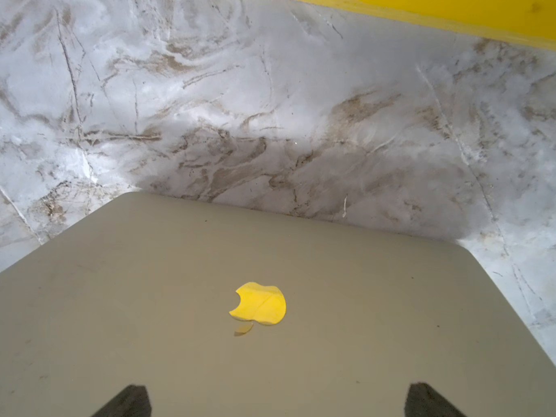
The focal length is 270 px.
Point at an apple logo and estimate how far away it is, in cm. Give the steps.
Position in the image: (259, 304)
Edges: (229, 314), (283, 296)
Apparent size = √((283 - 229)² + (314 - 296)²) = 57 px
Physical size ≈ 3.1 cm
Distance from the camera = focal length · physical size / apparent size = 270 · 3.1 / 57 = 14.7 cm
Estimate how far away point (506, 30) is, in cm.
20.1
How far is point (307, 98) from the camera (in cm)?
23.4
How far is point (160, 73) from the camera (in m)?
0.245
